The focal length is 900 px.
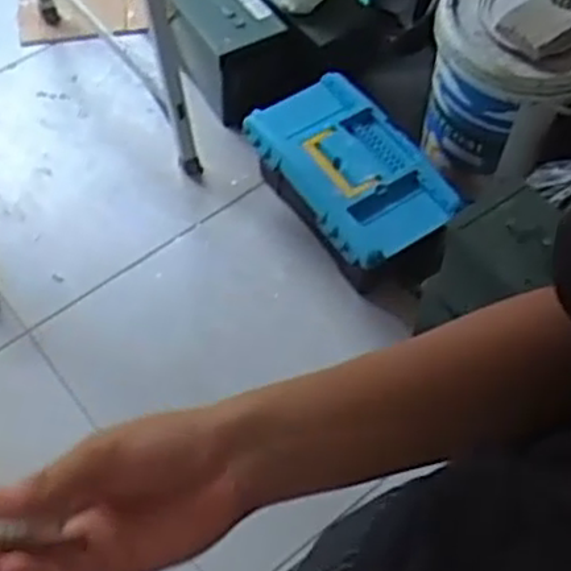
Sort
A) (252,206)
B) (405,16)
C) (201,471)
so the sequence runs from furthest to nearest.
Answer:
1. (405,16)
2. (252,206)
3. (201,471)

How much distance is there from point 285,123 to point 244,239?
23.7 cm

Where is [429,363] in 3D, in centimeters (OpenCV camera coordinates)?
(7.2, 3.9, 46.1)

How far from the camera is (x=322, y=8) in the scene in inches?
68.60

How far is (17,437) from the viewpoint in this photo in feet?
4.97

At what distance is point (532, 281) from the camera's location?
130.9 cm

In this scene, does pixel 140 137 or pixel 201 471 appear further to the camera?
pixel 140 137

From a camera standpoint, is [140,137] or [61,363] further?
[140,137]

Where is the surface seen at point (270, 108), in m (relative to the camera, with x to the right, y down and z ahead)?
(-0.027, -0.326, 1.650)

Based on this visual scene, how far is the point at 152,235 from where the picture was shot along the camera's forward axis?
5.661ft

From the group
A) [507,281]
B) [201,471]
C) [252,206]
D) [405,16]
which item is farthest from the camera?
[405,16]

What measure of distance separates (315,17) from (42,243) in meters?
0.69

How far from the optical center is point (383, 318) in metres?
1.69

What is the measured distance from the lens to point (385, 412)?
1.472ft

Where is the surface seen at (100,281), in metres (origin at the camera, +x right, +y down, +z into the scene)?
(-0.348, -0.008, 1.699)

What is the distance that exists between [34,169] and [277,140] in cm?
52.1

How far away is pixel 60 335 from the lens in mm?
1567

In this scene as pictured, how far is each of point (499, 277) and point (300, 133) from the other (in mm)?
511

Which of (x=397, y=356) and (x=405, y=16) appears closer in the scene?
(x=397, y=356)

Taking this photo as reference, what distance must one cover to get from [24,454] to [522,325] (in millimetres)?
1191

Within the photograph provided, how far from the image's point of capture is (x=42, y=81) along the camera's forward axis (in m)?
1.92

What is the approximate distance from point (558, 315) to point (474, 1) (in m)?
1.18

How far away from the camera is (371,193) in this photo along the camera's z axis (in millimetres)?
1594
